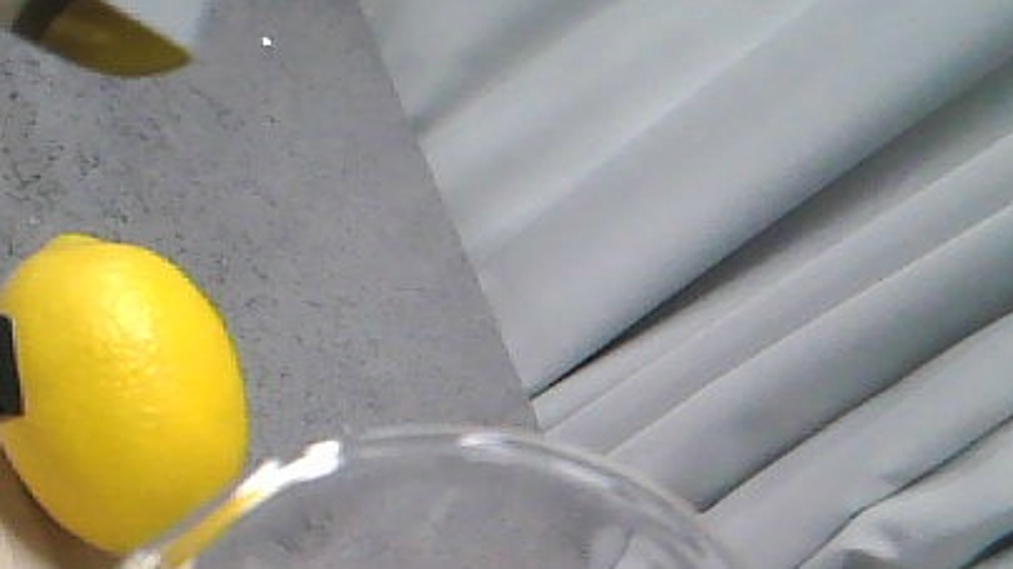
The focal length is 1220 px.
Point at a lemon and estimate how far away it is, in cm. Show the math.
Pixel: (126, 439)
Opposite edges: (7, 453), (218, 312)
Size in the image = √((218 − 7)² + (453 − 312)²) = 254 px
Real size ≈ 6.4 cm
Depth = focal length × real size ÷ size in the image = 1220 × 6.4 ÷ 254 = 30.7 cm
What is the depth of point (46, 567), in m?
0.32
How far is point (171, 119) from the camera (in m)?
0.54
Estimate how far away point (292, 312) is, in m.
0.53
